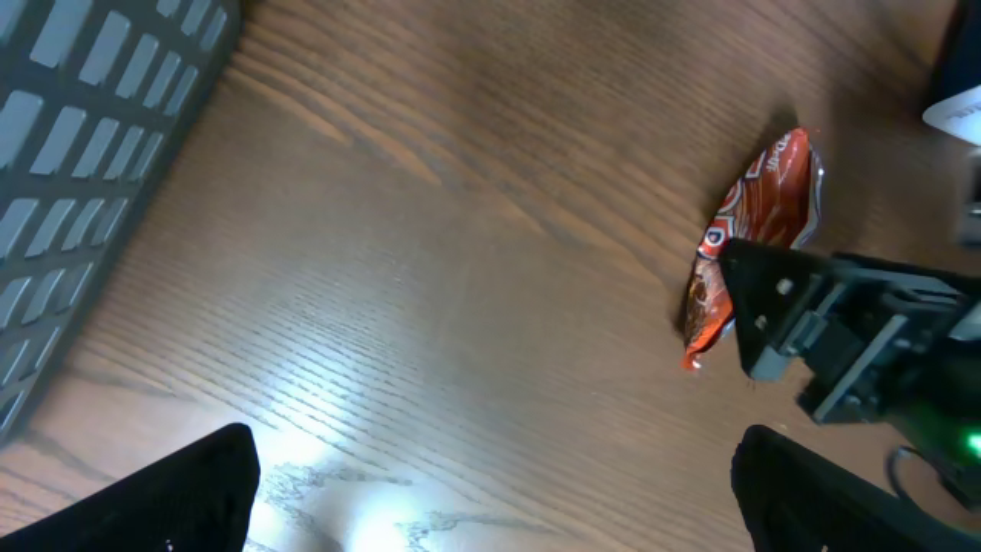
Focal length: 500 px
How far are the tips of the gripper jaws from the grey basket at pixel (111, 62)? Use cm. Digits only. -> 19.9
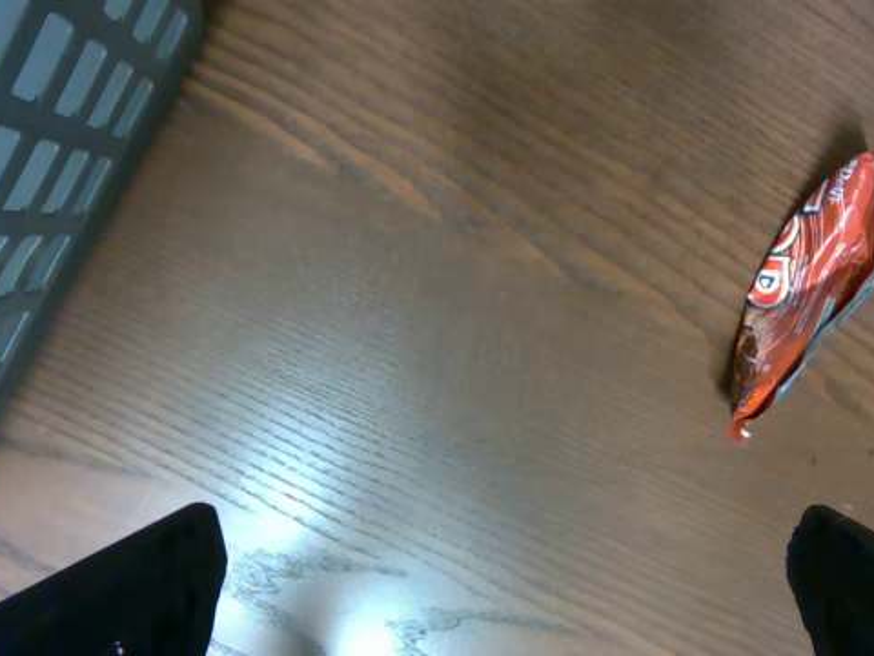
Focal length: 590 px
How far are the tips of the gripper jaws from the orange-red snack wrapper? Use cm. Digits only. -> 28.7
